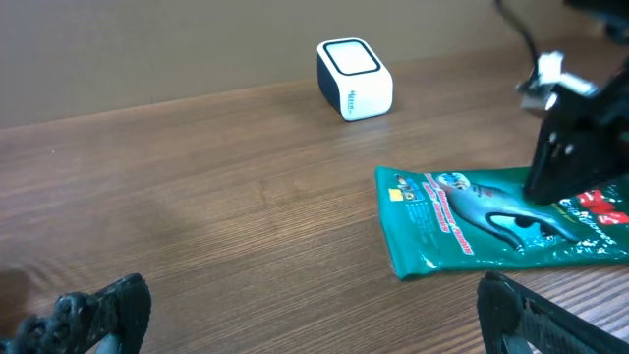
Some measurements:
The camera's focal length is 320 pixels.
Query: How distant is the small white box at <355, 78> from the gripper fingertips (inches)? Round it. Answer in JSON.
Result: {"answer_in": 16}
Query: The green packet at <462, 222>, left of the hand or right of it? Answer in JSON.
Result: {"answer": "right"}
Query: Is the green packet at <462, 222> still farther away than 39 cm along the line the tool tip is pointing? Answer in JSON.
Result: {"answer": false}
